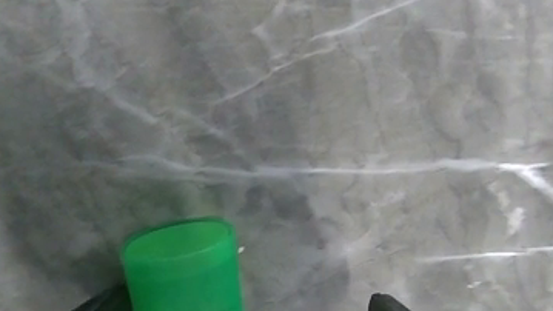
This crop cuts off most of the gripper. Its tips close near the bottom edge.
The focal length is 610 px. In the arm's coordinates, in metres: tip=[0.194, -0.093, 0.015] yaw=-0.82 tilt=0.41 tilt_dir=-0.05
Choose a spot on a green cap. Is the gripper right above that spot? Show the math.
Green cap: at (182, 265)
Where the gripper would land: (243, 295)
Offset right in the picture ≈ -0.015 m
Offset up in the picture ≈ 0.015 m
Picture right, in the arm's axes = (cos(yaw), sin(yaw)) = (cos(-0.82), sin(-0.82)) = (0.682, -0.731)
Picture up, in the arm's axes = (-sin(yaw), cos(yaw)) = (0.731, 0.682)
Move = offset right * picture right + offset up * picture up = -0.015 * (0.682, -0.731) + 0.015 * (0.731, 0.682) = (0.001, 0.021) m
Target = tip + move = (0.194, -0.093) + (0.001, 0.021) = (0.195, -0.072) m
Length of the move = sqrt(0.001^2 + 0.021^2) = 0.021 m
Lined up (within 0.02 m)? 0.021 >= 0.02, so no
